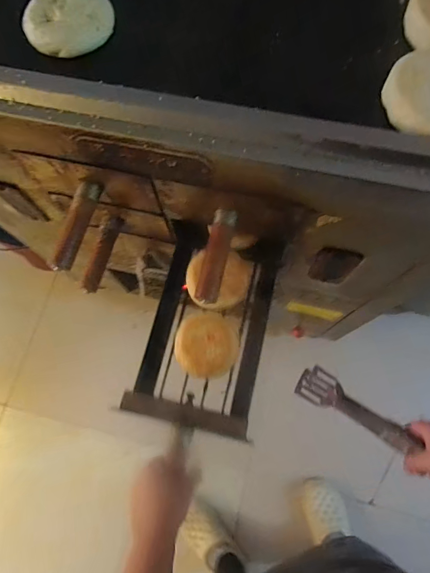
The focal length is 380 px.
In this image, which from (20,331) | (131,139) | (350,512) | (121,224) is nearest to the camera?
(131,139)

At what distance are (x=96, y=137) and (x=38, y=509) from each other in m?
1.242

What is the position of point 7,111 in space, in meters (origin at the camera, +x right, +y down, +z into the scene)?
(-0.238, -0.202, 0.431)

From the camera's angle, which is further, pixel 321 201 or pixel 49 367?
pixel 49 367

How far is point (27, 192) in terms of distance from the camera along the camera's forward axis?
2.044ft

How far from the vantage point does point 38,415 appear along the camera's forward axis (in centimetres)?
126.8

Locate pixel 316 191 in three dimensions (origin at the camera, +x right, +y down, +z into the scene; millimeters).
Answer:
(117, -110, 432)

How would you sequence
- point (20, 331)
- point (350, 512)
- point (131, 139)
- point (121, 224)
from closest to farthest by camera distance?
point (131, 139)
point (121, 224)
point (350, 512)
point (20, 331)

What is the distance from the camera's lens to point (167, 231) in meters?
0.628

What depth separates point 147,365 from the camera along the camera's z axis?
0.577 m

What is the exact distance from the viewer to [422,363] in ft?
4.477

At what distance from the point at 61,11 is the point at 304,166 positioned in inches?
13.48

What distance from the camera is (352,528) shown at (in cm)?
112.3

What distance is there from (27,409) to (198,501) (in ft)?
2.093

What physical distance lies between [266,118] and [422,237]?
0.823 feet

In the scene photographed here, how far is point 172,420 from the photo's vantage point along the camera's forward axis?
517 mm

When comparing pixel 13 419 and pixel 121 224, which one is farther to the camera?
pixel 13 419

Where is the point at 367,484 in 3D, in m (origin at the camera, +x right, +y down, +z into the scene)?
(0.465, 0.601, 1.148)

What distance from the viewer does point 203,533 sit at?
3.487ft

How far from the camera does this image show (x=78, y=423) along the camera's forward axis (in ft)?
4.241

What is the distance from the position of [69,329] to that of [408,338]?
1222 millimetres

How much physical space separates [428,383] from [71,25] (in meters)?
1.460

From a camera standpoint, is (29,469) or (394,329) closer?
(29,469)
